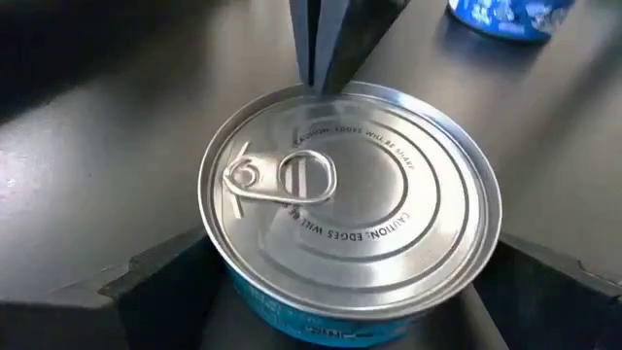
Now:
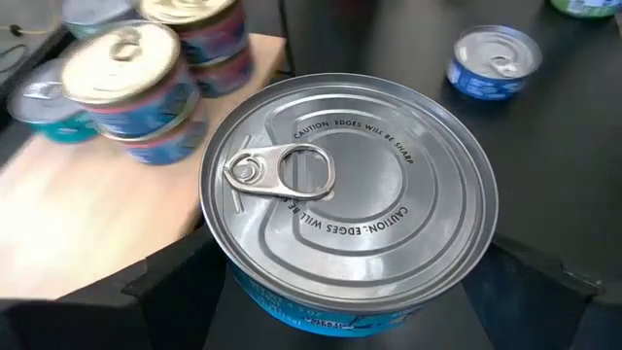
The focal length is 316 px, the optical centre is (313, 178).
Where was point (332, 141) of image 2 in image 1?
moved
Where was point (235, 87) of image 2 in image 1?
out of view
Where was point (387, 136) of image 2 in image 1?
moved
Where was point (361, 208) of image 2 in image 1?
moved
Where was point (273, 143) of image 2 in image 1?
moved
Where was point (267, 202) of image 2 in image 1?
moved
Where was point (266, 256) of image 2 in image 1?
moved
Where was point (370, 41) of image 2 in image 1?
out of view
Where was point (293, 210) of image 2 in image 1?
moved
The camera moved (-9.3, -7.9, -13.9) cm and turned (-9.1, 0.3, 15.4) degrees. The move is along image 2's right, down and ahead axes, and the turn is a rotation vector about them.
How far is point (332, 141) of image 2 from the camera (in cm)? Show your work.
Same point in image 1: it moved, so can't triangulate
Depth ≈ 9.7 cm
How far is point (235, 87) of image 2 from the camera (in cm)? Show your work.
Same point in image 1: out of view, so can't triangulate
Depth ≈ 31.1 cm
